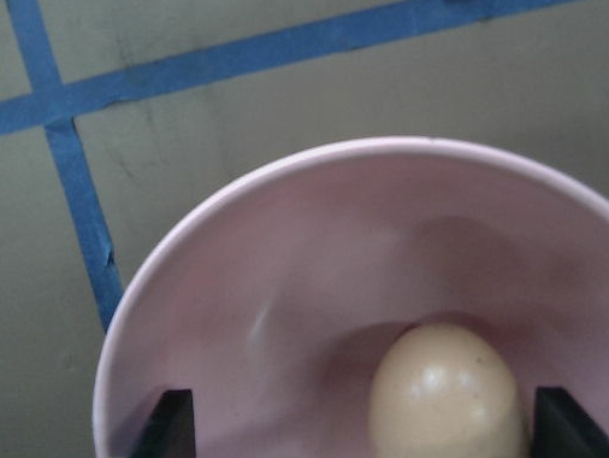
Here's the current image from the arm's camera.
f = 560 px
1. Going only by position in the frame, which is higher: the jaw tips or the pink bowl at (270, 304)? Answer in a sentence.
The pink bowl at (270, 304) is higher in the frame.
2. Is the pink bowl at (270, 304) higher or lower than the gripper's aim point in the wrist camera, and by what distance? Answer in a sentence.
Move 26mm up.
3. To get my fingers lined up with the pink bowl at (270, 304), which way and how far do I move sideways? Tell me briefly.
Should be 26mm to the left.
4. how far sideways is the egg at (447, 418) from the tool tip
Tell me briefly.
Something like 19mm to the right.
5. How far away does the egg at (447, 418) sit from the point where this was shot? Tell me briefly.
136mm.
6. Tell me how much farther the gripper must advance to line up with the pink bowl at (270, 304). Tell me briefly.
8mm.
